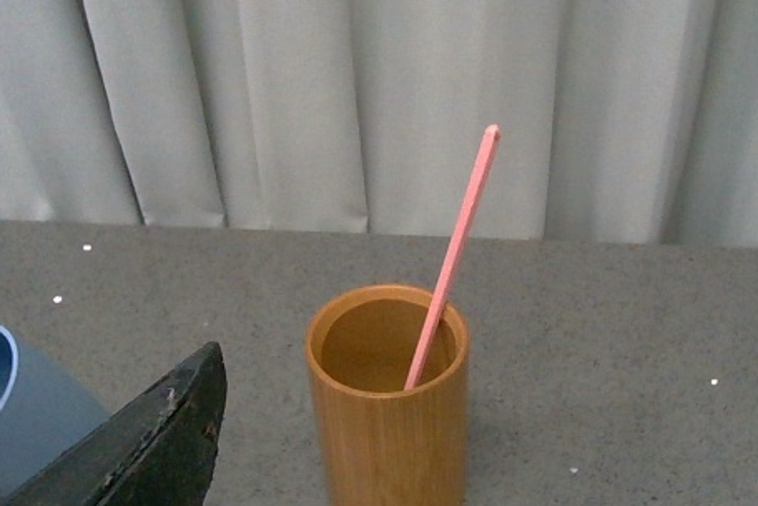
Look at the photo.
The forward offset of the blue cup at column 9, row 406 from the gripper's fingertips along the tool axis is 14.4 centimetres.
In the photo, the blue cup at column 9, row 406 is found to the left of the gripper.
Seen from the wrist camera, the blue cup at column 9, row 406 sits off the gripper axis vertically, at 16.5 centimetres down.
